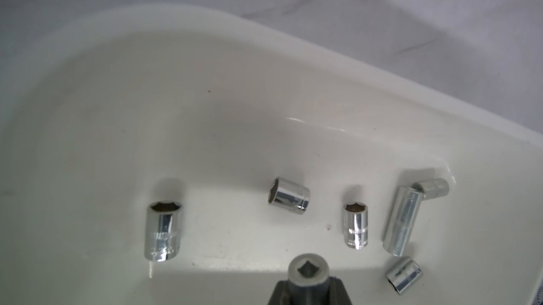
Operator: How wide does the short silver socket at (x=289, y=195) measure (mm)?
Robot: 15
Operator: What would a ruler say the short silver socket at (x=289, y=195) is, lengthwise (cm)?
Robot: 2.4
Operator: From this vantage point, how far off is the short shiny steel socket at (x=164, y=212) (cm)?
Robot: 10.2
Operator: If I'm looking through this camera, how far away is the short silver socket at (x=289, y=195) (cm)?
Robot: 12.1
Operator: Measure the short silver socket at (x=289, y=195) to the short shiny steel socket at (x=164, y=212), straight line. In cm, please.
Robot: 6.3
